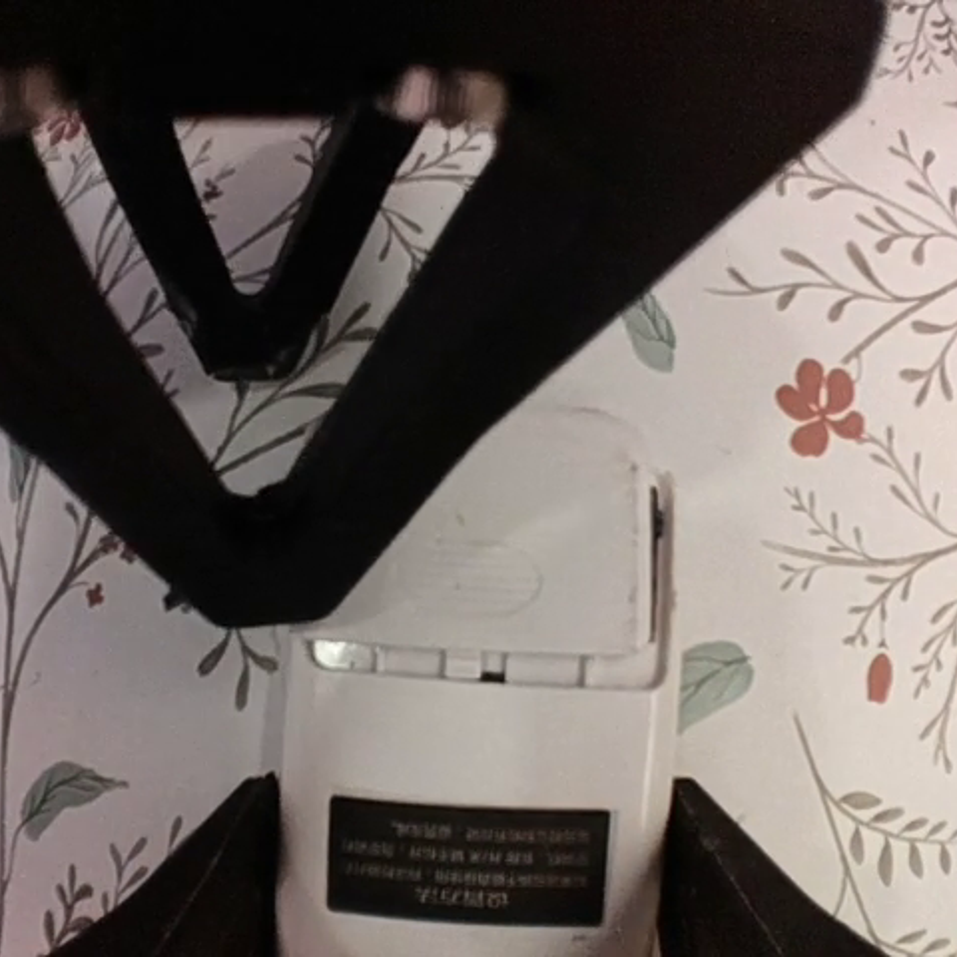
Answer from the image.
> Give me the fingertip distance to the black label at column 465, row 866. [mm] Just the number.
15
